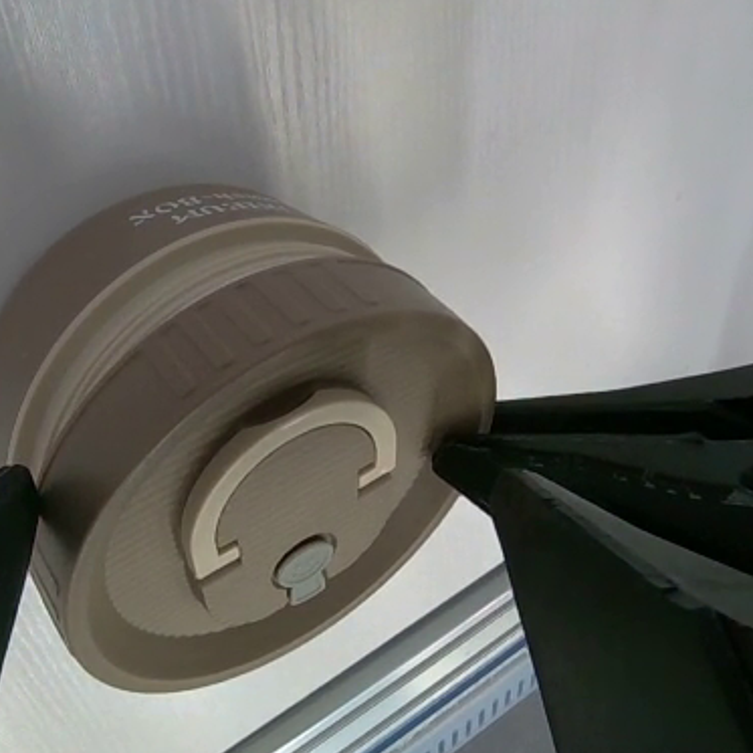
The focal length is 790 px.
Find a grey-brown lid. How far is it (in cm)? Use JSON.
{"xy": [225, 390], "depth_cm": 14.2}
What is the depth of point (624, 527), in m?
0.109
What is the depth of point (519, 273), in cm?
29.6
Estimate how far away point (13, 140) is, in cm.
17.4
